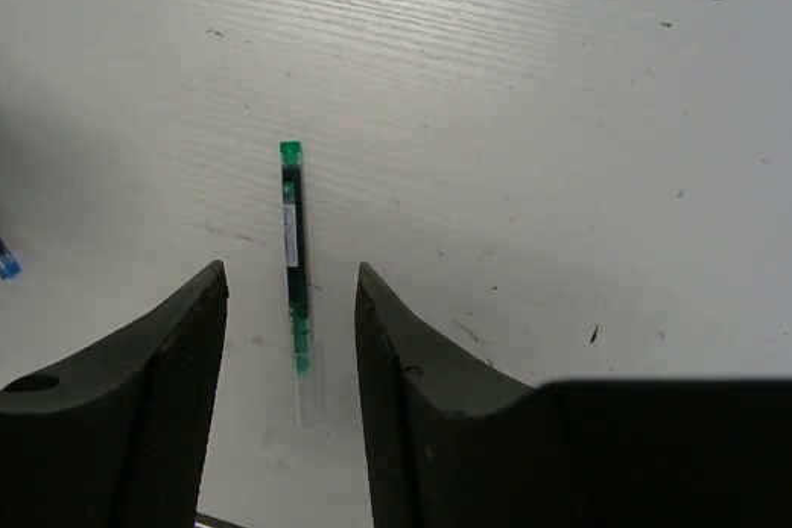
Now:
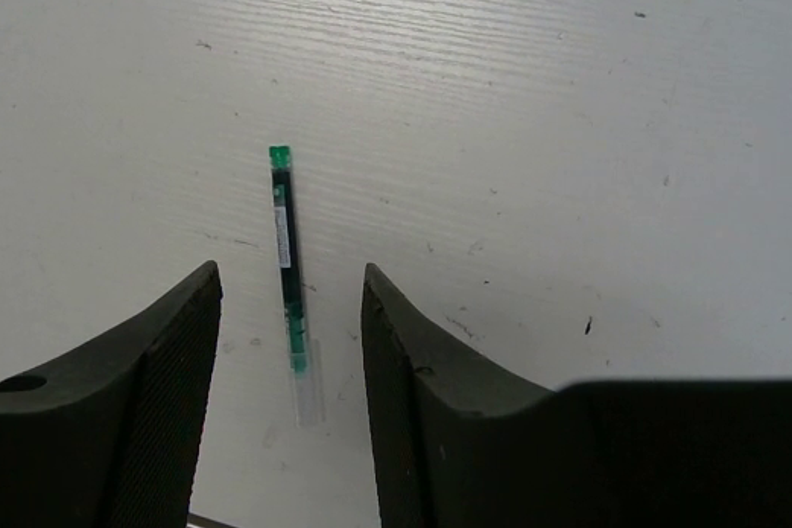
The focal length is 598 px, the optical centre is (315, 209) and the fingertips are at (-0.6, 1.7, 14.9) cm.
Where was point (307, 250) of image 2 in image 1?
[315, 249]
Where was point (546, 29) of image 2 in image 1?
[571, 34]
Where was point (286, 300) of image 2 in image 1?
[291, 299]
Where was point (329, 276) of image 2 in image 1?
[335, 276]
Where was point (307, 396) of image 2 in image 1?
[309, 396]
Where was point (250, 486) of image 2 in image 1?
[246, 482]
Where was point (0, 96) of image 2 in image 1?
out of view
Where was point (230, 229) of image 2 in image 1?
[236, 224]
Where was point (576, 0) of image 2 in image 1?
[603, 6]
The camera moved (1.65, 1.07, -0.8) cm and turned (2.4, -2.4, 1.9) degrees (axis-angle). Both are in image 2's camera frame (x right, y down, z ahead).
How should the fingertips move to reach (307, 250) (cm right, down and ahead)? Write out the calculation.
In image 1: (315, 249)
Lens distortion: small
With the camera's turn undone = (315, 249) rotated by (-2.4, 2.4, -1.9) degrees = (342, 274)
Shift in x = 342 - 307 = 35 px
Pixels from centre = 342 - 315 = 27 px
Depth = (focal length × move right - pixels from centre × move ahead) / shift = (598 × 1.65 - 27 × (-0.8)) / 35 = (986.7 - (-21.6)) / 35 = 1008.3 / 35 = 28.8 cm
Right of the camera = (x - centre x) × depth / focal length = (307 - 315) × 28.8 / 598 = -0.4 cm
Down from the camera = (y - centre y) × depth / focal length = (250 - 209) × 28.8 / 598 = 2.0 cm
Offset = (right, down, depth) - fingertips = (-0.4, 2.0, 28.8) - (-0.6, 1.7, 14.9) = (0.2, 0.3, 13.9) cm
Between the fingers? no
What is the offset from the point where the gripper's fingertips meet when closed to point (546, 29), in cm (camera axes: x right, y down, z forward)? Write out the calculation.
In image 1: (571, 34)
Lens distortion: small
With the camera's turn undone = (571, 34) rotated by (-2.4, 2.4, -1.9) degrees = (592, 49)
Shift in x = 592 - 546 = 46 px
Pixels from centre = 592 - 315 = 277 px
Depth = (focal length × move right - pixels from centre × move ahead) / shift = (598 × 1.65 - 277 × (-0.8)) / 46 = (986.7 - (-221.6)) / 46 = 1208.3 / 46 = 26.3 cm
Right of the camera ≈ 10.3 cm
Down from the camera ≈ -8.0 cm
Offset = (right, down, depth) - fingertips = (10.3, -8.0, 26.3) - (-0.6, 1.7, 14.9) = (10.9, -9.7, 11.4) cm
Between the fingers? no
